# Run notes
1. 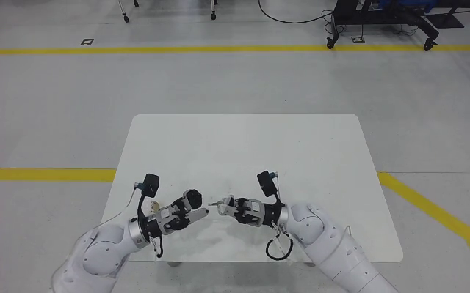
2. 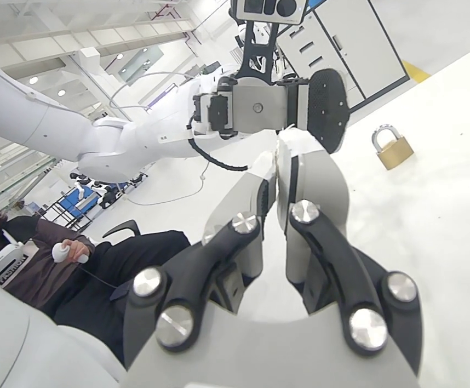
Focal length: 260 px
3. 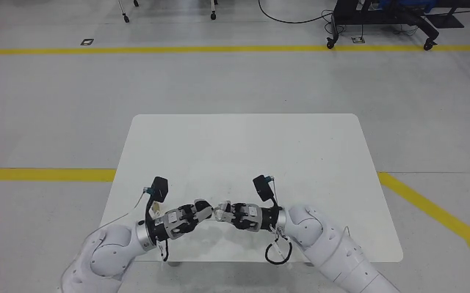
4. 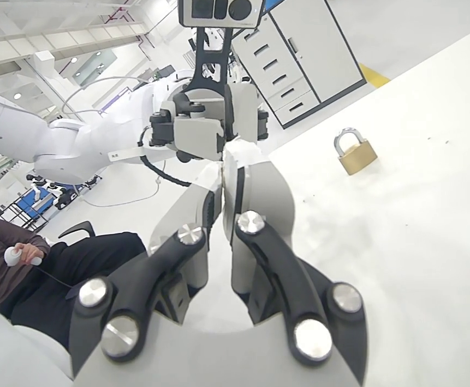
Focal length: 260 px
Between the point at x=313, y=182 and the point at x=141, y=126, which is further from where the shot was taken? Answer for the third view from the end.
the point at x=141, y=126
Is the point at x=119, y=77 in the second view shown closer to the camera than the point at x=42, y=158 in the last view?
no
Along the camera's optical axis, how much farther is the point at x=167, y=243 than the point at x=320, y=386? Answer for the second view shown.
45.1 in
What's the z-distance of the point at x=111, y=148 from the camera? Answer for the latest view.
15.6 in
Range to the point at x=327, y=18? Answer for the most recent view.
70.7 in
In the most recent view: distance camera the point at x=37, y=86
185.8 in
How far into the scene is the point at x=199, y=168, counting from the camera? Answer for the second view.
159.8 in
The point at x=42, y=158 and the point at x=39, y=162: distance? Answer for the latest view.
0.4 in
